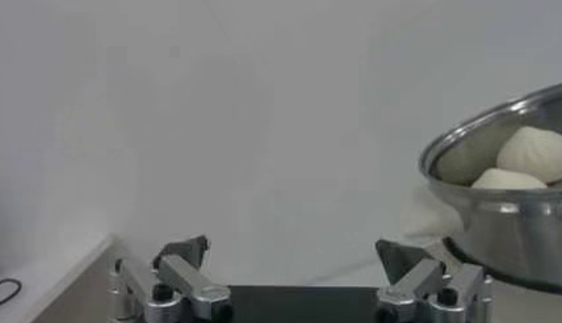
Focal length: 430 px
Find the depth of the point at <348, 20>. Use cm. 66.8
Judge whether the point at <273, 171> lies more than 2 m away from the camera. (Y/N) N.
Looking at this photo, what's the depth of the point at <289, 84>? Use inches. 27.2
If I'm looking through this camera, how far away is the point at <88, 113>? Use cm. 71.4
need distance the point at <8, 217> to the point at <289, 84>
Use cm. 54.2
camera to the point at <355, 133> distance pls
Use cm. 69.7
